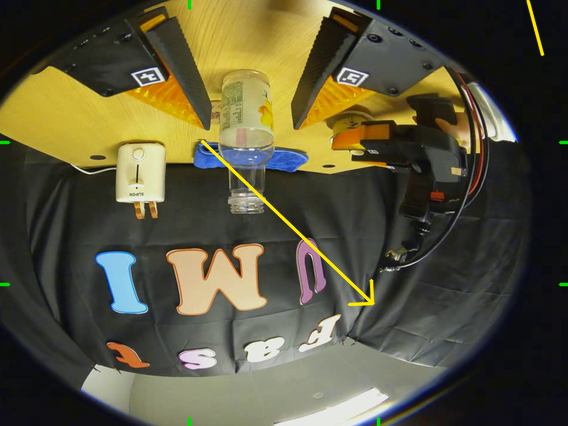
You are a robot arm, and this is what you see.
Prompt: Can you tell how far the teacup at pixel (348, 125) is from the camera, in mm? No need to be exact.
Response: 262 mm

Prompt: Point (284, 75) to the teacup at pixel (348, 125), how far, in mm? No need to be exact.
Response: 134 mm

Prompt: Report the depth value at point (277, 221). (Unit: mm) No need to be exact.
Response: 781 mm

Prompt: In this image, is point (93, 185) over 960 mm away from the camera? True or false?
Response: False

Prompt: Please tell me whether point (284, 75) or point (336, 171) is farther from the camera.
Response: Point (336, 171)

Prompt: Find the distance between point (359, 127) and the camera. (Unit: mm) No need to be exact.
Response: 239 mm

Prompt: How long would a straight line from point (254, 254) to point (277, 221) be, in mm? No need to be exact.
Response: 180 mm

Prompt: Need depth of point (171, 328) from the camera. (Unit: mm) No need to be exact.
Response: 558 mm

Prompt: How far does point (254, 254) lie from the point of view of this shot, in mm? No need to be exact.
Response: 723 mm

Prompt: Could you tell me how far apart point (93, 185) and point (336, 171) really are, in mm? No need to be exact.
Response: 1065 mm

